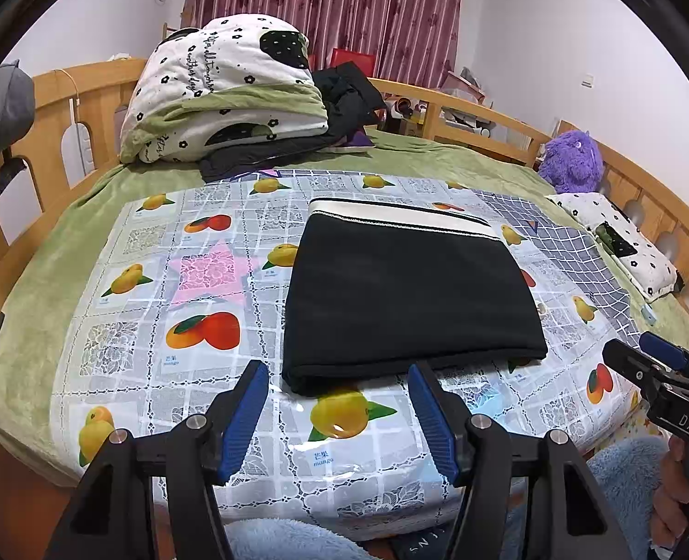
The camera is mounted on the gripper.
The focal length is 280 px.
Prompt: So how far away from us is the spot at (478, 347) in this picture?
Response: 26.4 centimeters

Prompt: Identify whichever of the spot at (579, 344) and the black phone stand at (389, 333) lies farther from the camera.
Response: No black phone stand in view, so I can't say.

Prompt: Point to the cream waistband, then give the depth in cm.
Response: (398, 213), 41.4 centimeters

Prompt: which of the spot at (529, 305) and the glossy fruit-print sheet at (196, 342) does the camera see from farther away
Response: the spot at (529, 305)

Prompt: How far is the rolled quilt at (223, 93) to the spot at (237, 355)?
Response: 65.0 centimeters

